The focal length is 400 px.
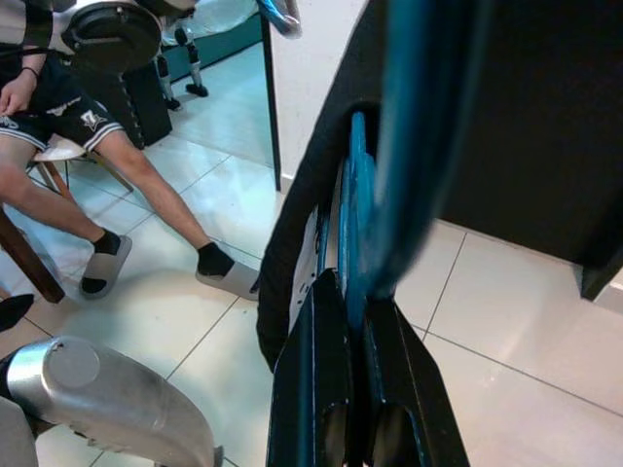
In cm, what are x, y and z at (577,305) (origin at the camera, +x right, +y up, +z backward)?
(77.4, -23.6, -113.4)

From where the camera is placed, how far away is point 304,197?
0.138 meters

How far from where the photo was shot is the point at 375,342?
2.84 inches

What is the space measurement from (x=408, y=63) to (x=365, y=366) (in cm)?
5.6

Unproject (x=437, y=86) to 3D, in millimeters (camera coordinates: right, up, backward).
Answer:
(23, 25, -71)

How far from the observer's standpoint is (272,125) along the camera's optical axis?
138.1 cm

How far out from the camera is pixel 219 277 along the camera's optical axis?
117.5 centimetres

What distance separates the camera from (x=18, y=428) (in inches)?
12.53

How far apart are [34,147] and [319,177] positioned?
3.884 ft

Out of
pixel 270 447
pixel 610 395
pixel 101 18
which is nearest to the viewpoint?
pixel 270 447

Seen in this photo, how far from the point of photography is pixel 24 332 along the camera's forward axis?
3.604 ft

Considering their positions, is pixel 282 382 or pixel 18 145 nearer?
pixel 282 382

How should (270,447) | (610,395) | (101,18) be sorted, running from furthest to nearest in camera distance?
1. (610,395)
2. (101,18)
3. (270,447)

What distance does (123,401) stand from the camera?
0.389m

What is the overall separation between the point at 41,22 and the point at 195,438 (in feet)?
1.553

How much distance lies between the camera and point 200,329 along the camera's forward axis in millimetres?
1141

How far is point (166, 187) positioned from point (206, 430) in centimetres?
78.3

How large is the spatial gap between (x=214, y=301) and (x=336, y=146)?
1.154m

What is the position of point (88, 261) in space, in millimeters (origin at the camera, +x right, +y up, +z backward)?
(-752, -122, -1310)

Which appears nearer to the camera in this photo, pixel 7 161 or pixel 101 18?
pixel 101 18

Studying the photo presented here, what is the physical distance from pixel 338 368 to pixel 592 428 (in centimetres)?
112.7

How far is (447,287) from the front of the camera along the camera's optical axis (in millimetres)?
1201

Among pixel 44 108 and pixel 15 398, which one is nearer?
pixel 15 398
